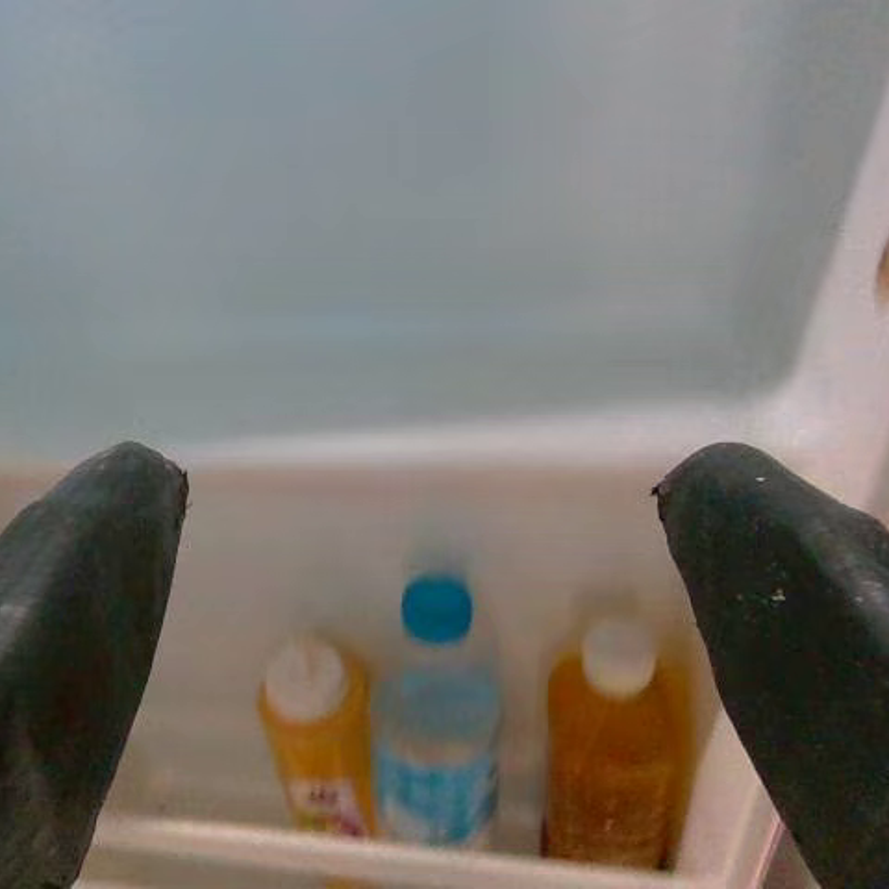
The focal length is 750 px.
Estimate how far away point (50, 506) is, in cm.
7.4
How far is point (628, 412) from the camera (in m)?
0.204
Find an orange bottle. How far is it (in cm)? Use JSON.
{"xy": [615, 743], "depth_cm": 30.6}
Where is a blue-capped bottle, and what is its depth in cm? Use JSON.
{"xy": [434, 732], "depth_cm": 32.0}
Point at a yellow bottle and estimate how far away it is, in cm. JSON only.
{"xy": [317, 732], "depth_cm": 34.8}
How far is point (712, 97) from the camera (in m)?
0.184
